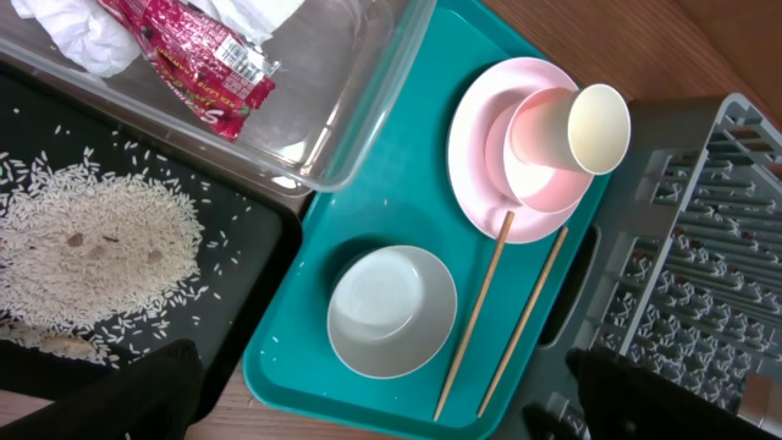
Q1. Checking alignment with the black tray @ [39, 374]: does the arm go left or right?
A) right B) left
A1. B

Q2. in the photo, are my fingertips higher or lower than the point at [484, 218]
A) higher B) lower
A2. B

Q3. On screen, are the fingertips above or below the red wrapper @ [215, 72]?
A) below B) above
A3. A

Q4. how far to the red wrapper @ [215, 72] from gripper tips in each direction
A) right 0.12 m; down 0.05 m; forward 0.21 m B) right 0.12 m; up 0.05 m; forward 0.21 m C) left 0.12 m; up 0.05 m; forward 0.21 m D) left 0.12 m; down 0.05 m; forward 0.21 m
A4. C

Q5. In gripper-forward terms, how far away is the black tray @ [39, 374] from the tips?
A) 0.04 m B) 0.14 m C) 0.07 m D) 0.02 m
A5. B

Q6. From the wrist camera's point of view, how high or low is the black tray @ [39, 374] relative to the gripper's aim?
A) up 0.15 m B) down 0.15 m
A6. B

